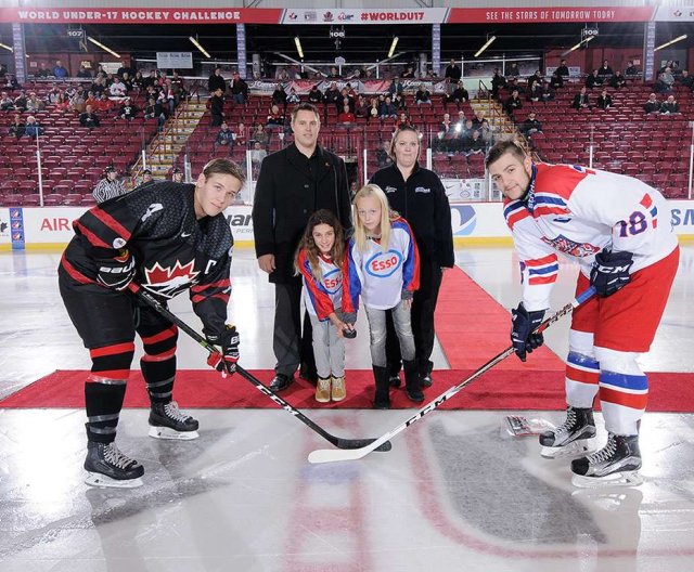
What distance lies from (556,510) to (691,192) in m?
9.41

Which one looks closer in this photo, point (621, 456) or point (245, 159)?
point (621, 456)

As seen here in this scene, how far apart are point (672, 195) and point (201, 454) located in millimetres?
9648

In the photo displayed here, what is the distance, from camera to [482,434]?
2.88 metres

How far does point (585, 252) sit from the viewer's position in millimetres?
2533

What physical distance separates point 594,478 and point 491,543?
2.04 feet

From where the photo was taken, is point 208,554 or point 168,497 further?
point 168,497

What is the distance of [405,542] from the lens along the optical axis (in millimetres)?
2047

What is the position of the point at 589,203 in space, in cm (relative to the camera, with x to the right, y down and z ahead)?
(88, -30, 229)

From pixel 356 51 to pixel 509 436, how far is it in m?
21.8

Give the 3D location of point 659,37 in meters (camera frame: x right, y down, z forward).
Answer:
(10.70, -8.51, 21.69)

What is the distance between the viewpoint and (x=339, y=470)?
257cm

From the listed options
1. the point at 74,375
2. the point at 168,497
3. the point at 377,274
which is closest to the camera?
the point at 168,497

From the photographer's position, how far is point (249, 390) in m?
3.52

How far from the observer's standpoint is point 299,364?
3705 mm

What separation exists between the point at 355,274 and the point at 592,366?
1205mm

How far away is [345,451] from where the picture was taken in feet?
8.68

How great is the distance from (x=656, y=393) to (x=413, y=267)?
1.45 meters

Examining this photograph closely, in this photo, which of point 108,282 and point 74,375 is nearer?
point 108,282

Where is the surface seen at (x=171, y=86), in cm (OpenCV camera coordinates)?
(-409, -467, 1480)

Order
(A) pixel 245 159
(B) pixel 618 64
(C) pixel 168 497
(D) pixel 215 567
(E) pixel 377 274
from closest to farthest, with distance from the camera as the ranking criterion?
1. (D) pixel 215 567
2. (C) pixel 168 497
3. (E) pixel 377 274
4. (A) pixel 245 159
5. (B) pixel 618 64

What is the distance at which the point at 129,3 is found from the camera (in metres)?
15.9

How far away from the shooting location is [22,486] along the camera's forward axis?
2.46 metres
